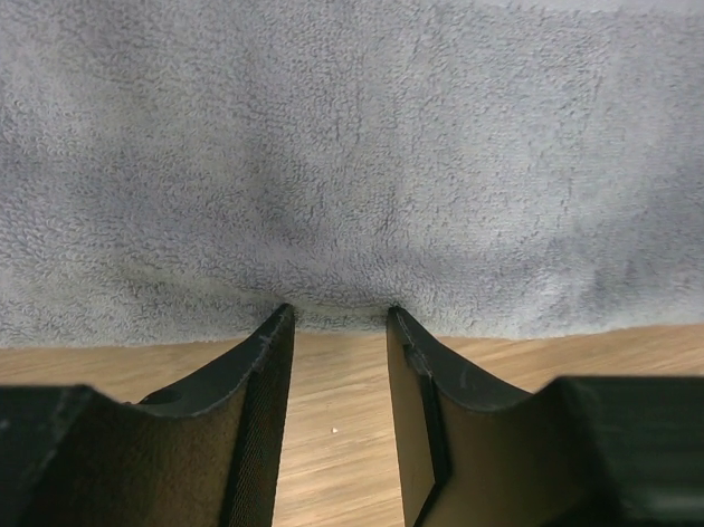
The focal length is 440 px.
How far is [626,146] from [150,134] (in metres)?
0.16

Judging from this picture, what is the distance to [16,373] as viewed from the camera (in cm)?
13.8

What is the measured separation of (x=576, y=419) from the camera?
0.118ft

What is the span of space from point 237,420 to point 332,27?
11.1 centimetres

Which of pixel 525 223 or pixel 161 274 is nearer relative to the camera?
pixel 161 274

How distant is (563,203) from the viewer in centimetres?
16.2

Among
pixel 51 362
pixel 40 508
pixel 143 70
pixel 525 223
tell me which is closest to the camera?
pixel 40 508

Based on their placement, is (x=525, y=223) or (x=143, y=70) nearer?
(x=143, y=70)

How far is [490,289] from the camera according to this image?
0.17 m

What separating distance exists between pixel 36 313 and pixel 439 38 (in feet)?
0.48

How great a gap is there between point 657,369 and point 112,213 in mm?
246

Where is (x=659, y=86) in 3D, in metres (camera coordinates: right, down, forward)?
(0.110, -0.063, 0.155)

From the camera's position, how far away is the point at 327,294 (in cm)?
15.2

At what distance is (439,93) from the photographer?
14.1cm

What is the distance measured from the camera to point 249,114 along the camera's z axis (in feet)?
0.42

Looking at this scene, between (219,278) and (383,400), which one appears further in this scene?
(383,400)

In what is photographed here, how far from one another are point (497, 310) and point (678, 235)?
0.08 meters

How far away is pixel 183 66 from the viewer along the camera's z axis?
0.395 feet

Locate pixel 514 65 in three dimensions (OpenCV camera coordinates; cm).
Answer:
(5.3, -6.5, 14.3)

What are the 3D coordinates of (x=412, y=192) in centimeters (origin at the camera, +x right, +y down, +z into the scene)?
(2.1, -2.4, 14.8)

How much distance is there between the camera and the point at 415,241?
15.4 cm

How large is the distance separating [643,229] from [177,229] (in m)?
0.17

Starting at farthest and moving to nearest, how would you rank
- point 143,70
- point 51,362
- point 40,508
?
point 51,362
point 143,70
point 40,508
